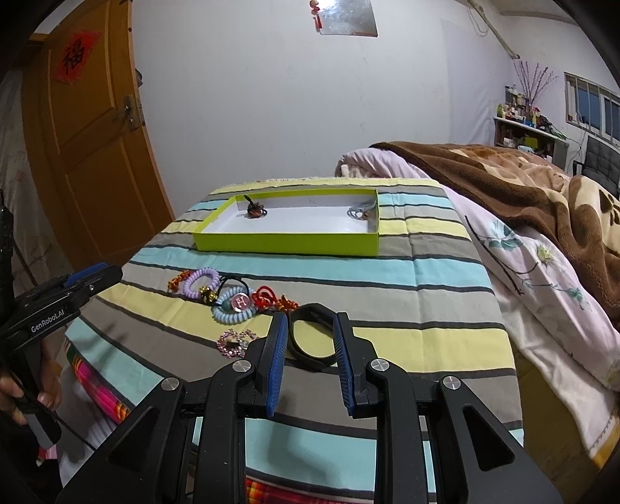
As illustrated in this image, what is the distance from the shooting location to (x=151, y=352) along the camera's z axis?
205 mm

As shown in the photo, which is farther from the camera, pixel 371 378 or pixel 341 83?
pixel 341 83

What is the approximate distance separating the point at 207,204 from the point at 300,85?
108.0cm

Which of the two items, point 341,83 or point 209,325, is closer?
point 209,325

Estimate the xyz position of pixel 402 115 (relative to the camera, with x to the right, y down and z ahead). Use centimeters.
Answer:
(65.0, -99.9, 133.9)

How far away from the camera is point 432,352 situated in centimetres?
17.4

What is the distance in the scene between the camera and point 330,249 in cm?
29.6

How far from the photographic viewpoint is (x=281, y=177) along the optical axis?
143.8 centimetres

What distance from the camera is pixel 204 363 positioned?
195 millimetres

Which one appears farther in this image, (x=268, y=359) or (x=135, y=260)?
(x=135, y=260)

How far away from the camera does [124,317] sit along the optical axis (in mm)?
251

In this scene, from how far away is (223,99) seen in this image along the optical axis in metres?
1.077

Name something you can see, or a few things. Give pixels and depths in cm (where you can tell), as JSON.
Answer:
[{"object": "black band", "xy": [310, 308]}, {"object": "orange door", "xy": [89, 155]}, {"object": "brown blanket", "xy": [523, 182]}, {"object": "striped cloth", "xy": [426, 271], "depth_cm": 25.2}]

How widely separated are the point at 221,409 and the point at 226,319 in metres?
0.186

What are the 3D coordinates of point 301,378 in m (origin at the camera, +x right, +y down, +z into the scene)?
(-0.005, 0.096, 0.176)

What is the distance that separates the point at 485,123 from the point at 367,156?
5.998 feet

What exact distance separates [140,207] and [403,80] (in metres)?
1.797

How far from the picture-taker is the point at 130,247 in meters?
1.112
